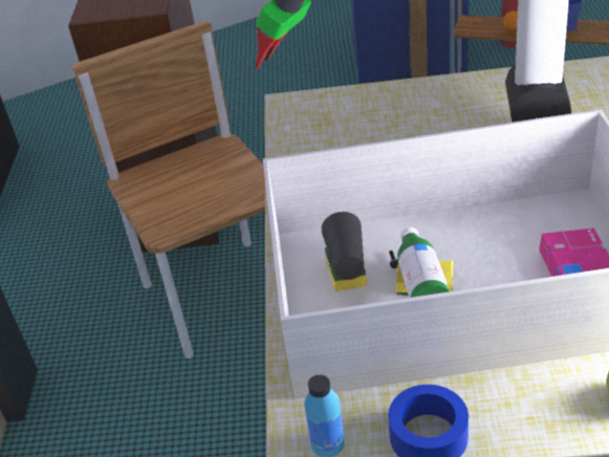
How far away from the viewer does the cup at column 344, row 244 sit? Approximately 1.44 m
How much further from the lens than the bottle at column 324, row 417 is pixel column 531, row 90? Approximately 0.40 m
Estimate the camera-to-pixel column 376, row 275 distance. Approximately 1.51 m
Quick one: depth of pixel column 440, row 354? Approximately 1.29 m
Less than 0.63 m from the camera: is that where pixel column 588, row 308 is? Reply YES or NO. NO
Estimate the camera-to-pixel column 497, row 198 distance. Approximately 1.62 m
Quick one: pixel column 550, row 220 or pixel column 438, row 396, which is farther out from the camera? Pixel column 550, row 220
